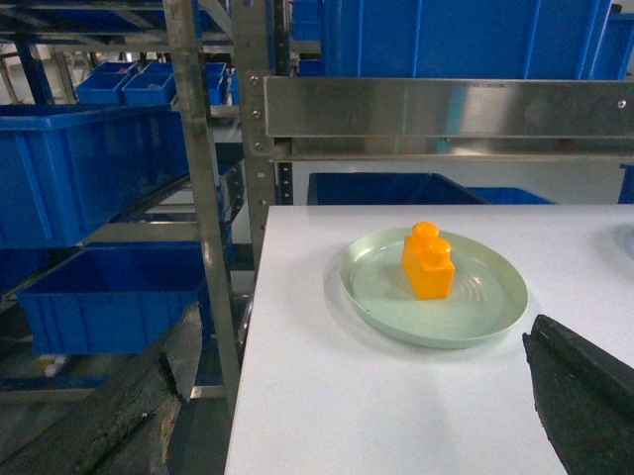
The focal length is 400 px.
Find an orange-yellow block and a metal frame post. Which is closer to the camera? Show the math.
Orange-yellow block: at (426, 261), depth ≈ 37.2 cm
Metal frame post: at (185, 45), depth ≈ 54.1 cm
Comparison: 37.2 < 54.1
Closer: orange-yellow block
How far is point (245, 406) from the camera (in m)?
0.29
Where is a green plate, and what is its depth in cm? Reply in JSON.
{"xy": [487, 301], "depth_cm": 38.5}
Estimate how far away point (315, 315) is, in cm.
37.0
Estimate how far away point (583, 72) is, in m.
0.48
